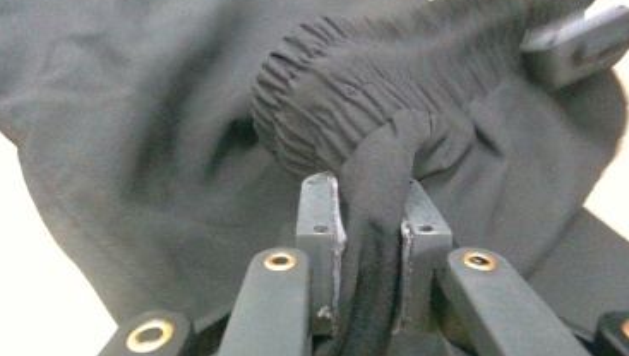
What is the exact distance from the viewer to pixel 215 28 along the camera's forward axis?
17.5cm

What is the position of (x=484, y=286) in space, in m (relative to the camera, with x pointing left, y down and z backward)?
(-0.029, 0.018, -0.062)

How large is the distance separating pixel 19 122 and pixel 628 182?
0.319 meters

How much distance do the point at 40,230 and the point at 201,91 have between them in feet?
0.272

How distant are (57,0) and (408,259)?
20.5 centimetres

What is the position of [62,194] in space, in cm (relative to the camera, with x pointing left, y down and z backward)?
(8.1, 0.5, -12.0)

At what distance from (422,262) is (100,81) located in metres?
0.151

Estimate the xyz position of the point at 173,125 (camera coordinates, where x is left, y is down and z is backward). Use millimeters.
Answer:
(56, -21, -150)

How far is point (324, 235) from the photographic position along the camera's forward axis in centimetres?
7.2

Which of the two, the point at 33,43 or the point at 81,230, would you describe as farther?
the point at 33,43

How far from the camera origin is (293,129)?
0.357 ft

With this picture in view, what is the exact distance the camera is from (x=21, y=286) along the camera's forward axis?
0.131m

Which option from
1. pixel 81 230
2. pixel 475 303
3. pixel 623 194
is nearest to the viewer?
pixel 475 303

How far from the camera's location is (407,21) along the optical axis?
0.529ft

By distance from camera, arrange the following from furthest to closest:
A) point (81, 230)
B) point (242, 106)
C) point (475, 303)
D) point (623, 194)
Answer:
point (623, 194) > point (242, 106) > point (81, 230) > point (475, 303)

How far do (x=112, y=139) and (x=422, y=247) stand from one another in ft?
0.382

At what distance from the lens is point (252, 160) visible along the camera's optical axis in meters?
0.148

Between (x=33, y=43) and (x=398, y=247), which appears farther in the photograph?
(x=33, y=43)

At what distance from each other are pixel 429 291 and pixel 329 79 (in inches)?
2.50

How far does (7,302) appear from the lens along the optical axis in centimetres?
12.7

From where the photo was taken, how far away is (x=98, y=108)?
5.81 inches

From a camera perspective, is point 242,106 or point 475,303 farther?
point 242,106

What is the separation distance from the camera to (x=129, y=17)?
6.93 inches
